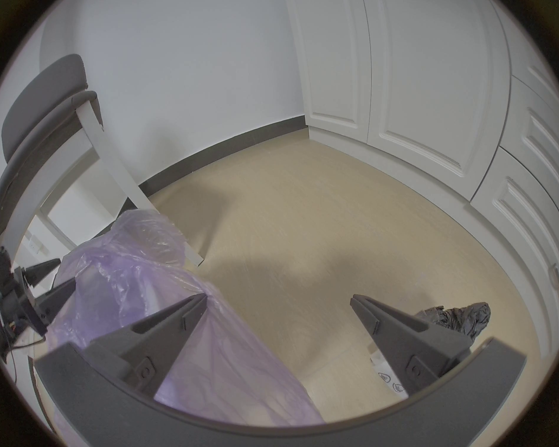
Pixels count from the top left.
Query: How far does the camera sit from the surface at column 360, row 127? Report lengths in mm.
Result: 474 mm.
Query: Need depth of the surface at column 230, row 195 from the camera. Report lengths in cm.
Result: 56.0 cm.
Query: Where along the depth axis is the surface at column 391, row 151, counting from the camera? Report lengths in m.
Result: 0.416 m.
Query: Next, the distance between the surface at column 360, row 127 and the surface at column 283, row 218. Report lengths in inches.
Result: 17.9 in.
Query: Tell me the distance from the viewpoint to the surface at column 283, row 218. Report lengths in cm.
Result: 43.6 cm.
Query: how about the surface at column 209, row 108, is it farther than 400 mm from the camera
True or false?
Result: True.
